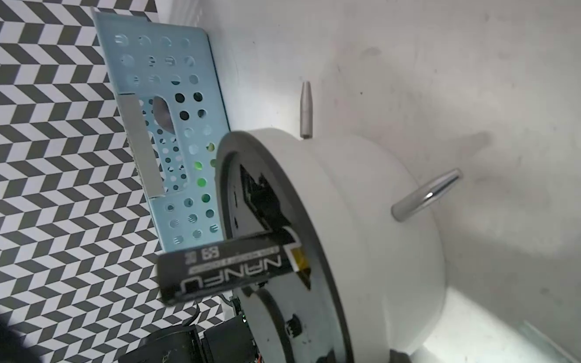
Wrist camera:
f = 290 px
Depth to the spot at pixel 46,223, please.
approx. 54.0 cm
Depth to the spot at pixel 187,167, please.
approx. 28.7 cm
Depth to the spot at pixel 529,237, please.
approx. 7.3 cm
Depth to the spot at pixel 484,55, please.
approx. 7.4 cm
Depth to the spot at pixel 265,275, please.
approx. 10.2 cm
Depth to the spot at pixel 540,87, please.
approx. 6.4 cm
